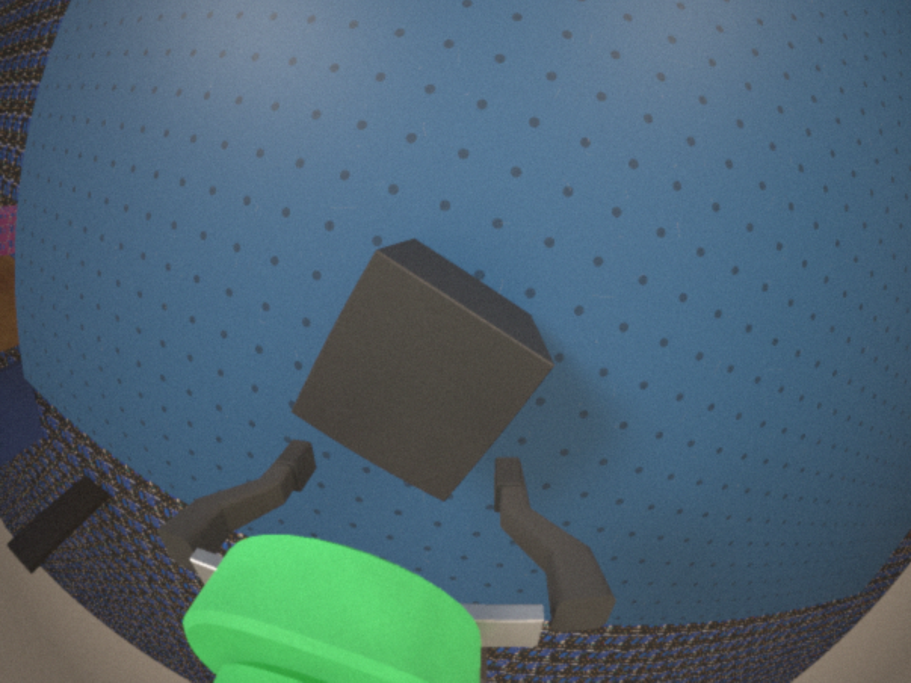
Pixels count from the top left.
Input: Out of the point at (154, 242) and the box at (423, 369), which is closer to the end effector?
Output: The box at (423, 369)
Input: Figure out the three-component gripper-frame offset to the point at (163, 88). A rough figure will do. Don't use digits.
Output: Left: nine inches / up: nine inches / forward: four inches
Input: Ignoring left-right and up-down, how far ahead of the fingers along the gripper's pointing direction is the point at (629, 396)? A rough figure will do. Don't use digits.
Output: Five inches
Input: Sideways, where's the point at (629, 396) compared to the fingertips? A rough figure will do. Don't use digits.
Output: Right: six inches
